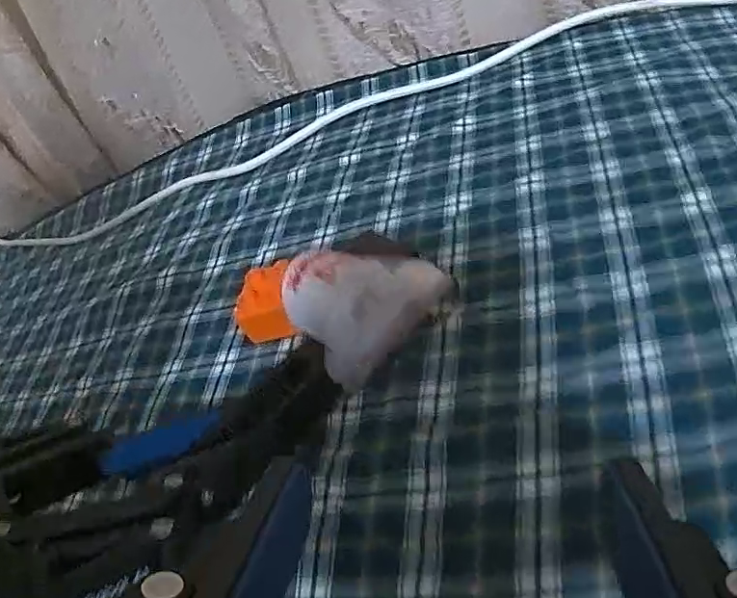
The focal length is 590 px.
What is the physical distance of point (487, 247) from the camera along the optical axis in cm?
26.2

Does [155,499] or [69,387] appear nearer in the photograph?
[155,499]

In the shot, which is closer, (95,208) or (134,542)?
(134,542)

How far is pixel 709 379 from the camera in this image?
0.171m

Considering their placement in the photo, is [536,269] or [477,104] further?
[477,104]

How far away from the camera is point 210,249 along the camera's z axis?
36.4 centimetres

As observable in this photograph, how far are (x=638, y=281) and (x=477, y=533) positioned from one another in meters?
0.114

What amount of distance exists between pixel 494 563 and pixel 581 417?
0.057 m

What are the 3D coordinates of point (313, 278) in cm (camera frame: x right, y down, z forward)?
(-2.1, -0.8, 22.9)

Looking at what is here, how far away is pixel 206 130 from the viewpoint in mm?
509

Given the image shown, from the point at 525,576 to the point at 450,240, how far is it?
0.534ft

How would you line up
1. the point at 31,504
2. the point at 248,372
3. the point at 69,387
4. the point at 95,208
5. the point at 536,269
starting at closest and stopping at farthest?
the point at 31,504
the point at 536,269
the point at 248,372
the point at 69,387
the point at 95,208

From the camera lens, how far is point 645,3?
351 millimetres

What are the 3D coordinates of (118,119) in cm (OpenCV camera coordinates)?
(-23.9, -16.7, 50.5)

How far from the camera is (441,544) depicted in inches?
6.93

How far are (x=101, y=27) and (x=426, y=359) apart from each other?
1.328 ft

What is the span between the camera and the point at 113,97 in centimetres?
48.5

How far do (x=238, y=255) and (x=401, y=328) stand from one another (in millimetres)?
159

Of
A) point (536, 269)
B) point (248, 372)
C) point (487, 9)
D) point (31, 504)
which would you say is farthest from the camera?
point (487, 9)

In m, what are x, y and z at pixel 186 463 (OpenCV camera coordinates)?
(-0.064, 0.056, 0.194)

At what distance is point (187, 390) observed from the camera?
0.931 ft

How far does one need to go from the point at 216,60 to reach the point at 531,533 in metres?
0.422

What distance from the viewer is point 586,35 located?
370 millimetres
